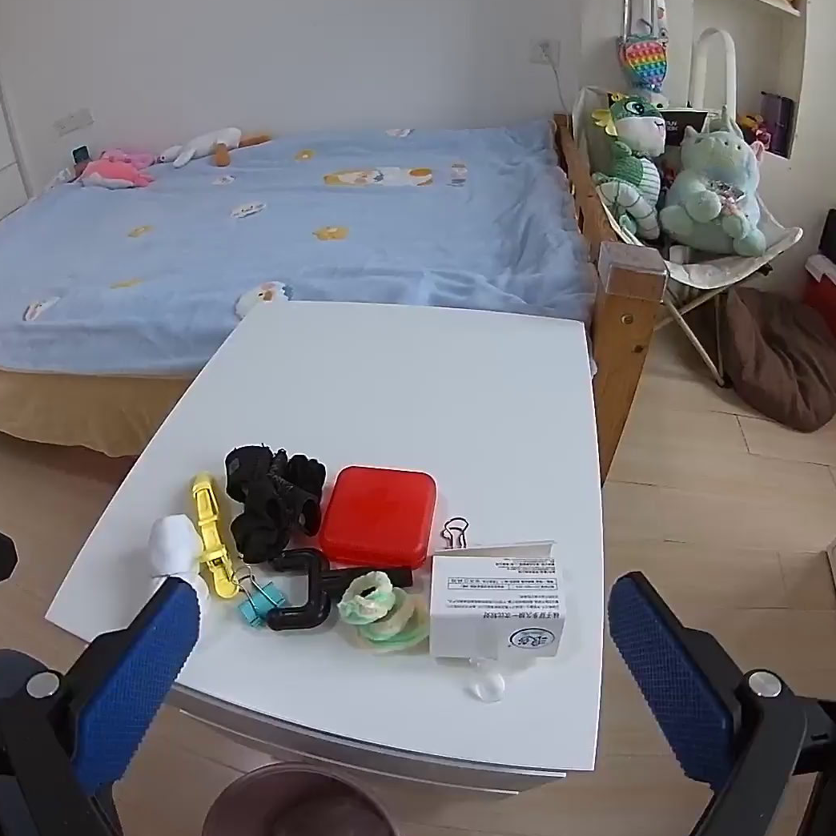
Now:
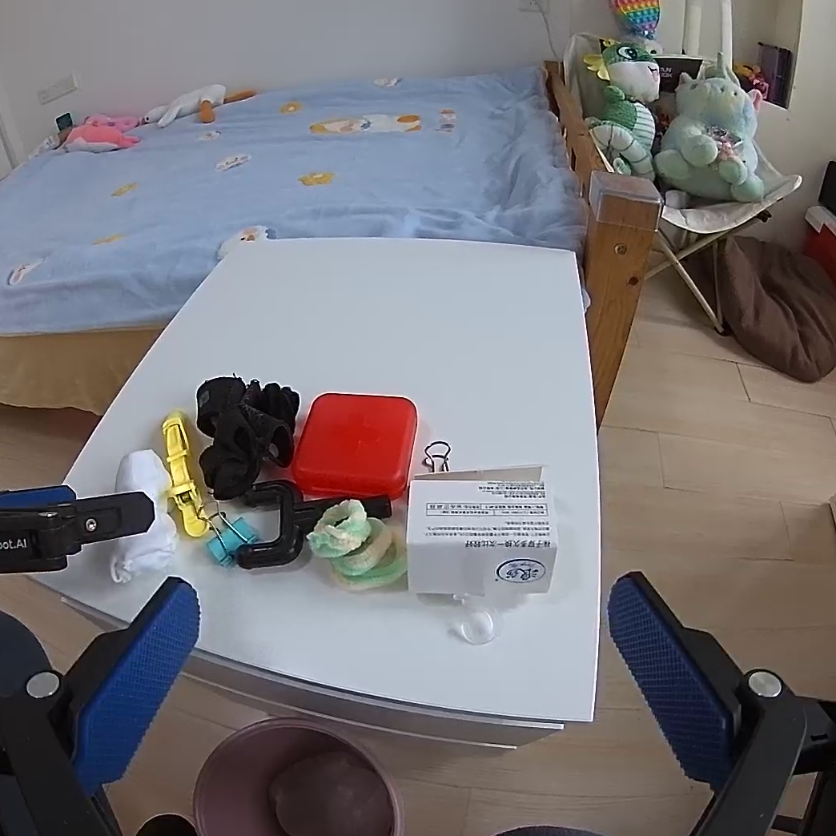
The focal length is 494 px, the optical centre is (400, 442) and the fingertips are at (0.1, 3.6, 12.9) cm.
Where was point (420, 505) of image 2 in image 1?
[442, 580]
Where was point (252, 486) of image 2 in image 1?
[281, 553]
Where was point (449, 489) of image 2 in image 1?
[469, 565]
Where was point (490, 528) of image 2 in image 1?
[505, 601]
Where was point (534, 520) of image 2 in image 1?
[545, 594]
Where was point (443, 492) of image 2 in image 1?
[463, 567]
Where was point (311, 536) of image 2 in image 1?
[341, 605]
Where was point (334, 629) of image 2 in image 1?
[357, 687]
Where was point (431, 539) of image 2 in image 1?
[451, 610]
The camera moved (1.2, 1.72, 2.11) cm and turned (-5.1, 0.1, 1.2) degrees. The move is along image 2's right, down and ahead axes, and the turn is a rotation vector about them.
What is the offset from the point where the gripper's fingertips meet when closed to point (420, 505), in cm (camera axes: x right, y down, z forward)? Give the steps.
In image 1: (442, 580)
Lens distortion: too large to triangulate
Estimated depth ≈ 21.2 cm
Right of the camera = (x - centre x) * depth / focal length = (420 - 400) * 21.2 / 494 = 0.9 cm
Down from the camera = (y - centre y) * depth / focal length = (505 - 442) * 21.2 / 494 = 2.7 cm
Offset = (right, down, depth) - fingertips = (0.9, 2.7, 21.2) - (0.1, 3.6, 12.9) = (0.8, -0.9, 8.3) cm
Would the fingertips close on that exact spot? no
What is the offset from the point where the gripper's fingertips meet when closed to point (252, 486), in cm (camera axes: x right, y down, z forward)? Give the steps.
In image 1: (281, 553)
Lens distortion: small
Corrected for the turn = (281, 553) rotated by (5.1, -0.1, -1.2) degrees = (284, 510)
Parallax in x = 284 - 252 = 32 px
Pixels from centre = 284 - 400 = -116 px
Depth = (focal length * move right - pixels from centre * move ahead) / parallax = (494 * 1.2 - (-116) * 2.11) / 32 = (592.8 - (-244.76)) / 32 = 837.56 / 32 = 26.2 cm
Right of the camera ≈ -8.1 cm
Down from the camera ≈ 2.4 cm
Offset = (right, down, depth) - fingertips = (-8.1, 2.4, 26.2) - (0.1, 3.6, 12.9) = (-8.2, -1.2, 13.3) cm
Would the fingertips close on that exact spot? no
